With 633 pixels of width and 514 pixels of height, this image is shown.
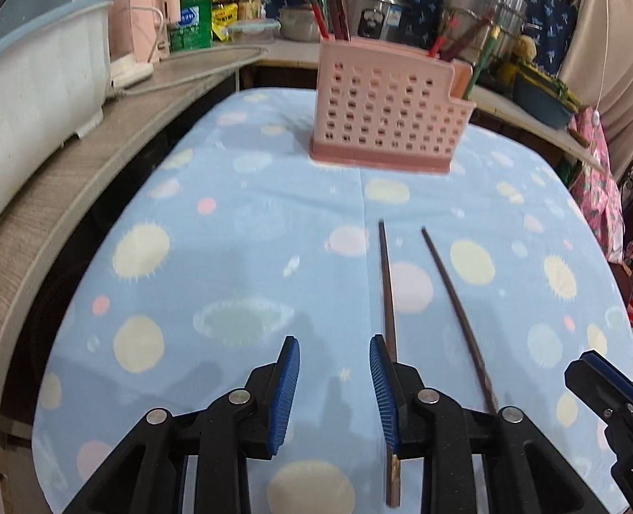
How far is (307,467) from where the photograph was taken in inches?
5.49

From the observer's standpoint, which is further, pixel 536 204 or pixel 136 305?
pixel 536 204

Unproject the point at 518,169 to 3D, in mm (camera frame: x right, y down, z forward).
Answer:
(348, -157, 384)

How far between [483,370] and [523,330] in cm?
7.0

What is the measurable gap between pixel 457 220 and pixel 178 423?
301mm

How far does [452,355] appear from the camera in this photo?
0.619 ft

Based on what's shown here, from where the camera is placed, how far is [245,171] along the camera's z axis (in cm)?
30.1

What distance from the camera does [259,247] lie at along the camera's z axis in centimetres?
23.9

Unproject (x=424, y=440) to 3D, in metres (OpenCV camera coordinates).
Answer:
(0.028, 0.049, 0.060)

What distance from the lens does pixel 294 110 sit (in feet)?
1.34

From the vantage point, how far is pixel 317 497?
12.7 centimetres

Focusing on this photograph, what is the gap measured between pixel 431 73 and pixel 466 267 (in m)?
0.20

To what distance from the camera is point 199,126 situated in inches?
14.43

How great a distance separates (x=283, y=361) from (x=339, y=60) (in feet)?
0.87

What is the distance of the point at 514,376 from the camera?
176mm

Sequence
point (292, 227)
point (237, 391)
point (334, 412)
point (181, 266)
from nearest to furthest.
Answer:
1. point (237, 391)
2. point (334, 412)
3. point (181, 266)
4. point (292, 227)

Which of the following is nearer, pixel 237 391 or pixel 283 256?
pixel 237 391

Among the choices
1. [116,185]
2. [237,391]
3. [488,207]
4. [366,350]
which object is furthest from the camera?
[116,185]

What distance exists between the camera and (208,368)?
17.4 centimetres

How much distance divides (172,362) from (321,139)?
0.877ft

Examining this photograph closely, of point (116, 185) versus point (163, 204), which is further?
point (116, 185)

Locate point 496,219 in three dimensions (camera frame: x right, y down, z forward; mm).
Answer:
(215, -47, 288)

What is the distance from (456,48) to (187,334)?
1.143 ft
